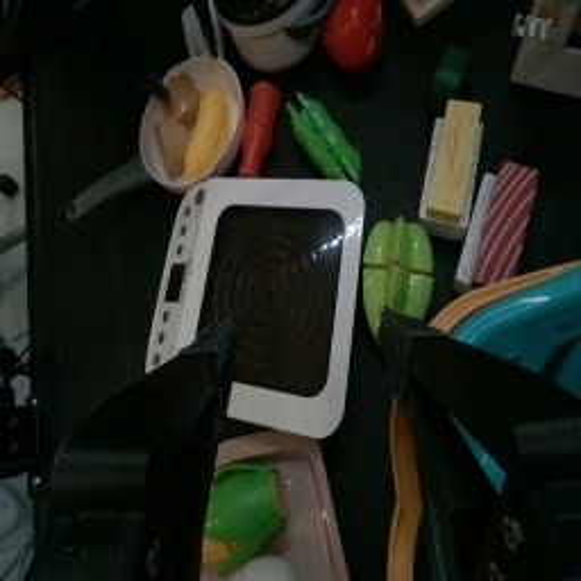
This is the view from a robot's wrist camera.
Query: Does the yellow plastic banana at pixel (x=212, y=112) fit in 49 mm of space side to side? Write 1 for yes and 0 for no.
Result: 1
Query: Camera-to-green pepper at pixel (x=350, y=157) range, in millimetres?
Result: 313 mm
Query: Give me the range from the camera to the yellow plastic banana at pixel (x=212, y=112). Answer in millimetres.
Result: 375 mm
